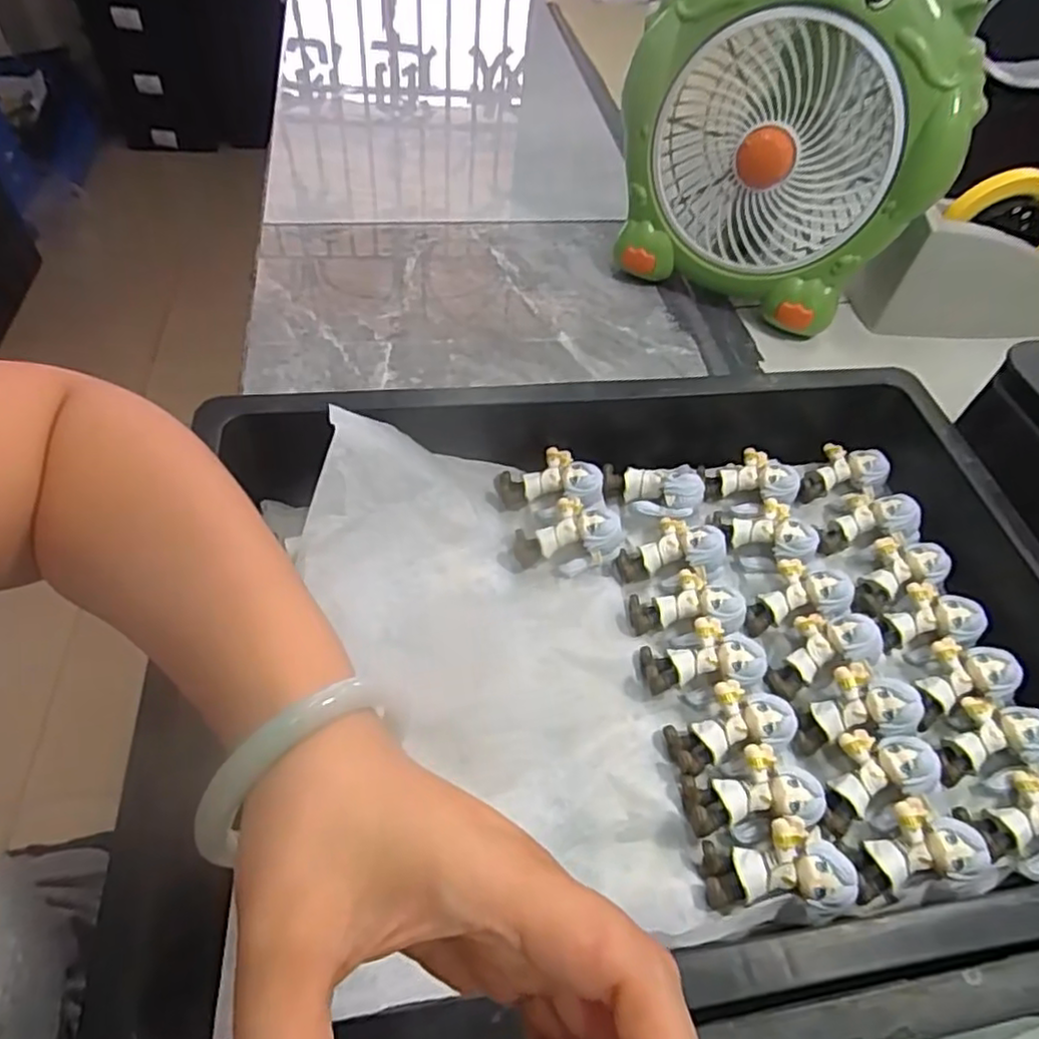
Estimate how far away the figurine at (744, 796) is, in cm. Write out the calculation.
Edge pixels: (681, 797), (819, 781)
Actual size: about 6.5 cm
Size in pixels = sqrt((819 - 681)^2 + (797 - 781)^2) = 139 px
Focal length: about 660 px
Depth = focal length * actual size / size in pixels = 660 * 6.5 / 139 = 30.9 cm
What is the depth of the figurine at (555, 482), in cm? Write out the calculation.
Edge pixels: (494, 480), (603, 474)
Actual size: about 6.9 cm
Size in pixels = sqrt((603 - 494)^2 + (480 - 474)^2) = 109 px
Depth = focal length * actual size / size in pixels = 660 * 6.9 / 109 = 41.8 cm
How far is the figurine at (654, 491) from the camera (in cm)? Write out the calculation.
Edge pixels: (604, 490), (706, 490)
Actual size: about 6.4 cm
Size in pixels = 706 - 604 = 102 px
Depth = focal length * actual size / size in pixels = 660 * 6.4 / 102 = 41.4 cm
